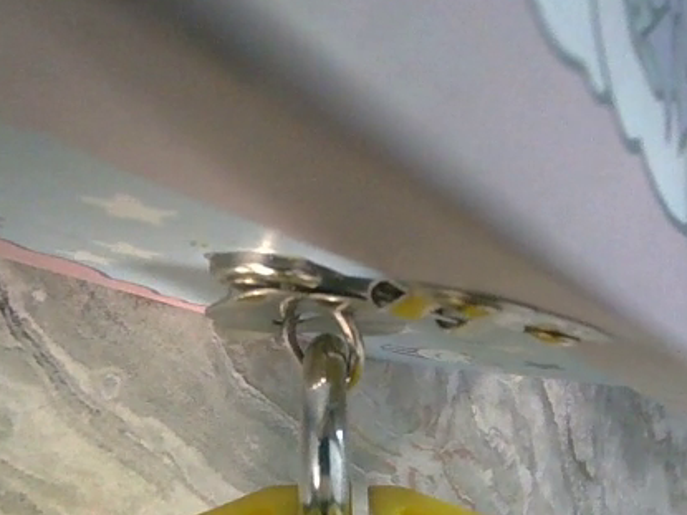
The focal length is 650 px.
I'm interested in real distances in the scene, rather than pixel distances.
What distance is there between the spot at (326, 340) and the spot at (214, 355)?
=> 3 cm
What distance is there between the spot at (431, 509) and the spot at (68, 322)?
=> 5 cm
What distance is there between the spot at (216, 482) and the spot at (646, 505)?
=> 28 cm
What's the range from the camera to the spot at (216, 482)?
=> 11 cm
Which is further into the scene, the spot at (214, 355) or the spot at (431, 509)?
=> the spot at (214, 355)
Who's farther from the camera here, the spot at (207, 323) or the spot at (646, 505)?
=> the spot at (646, 505)
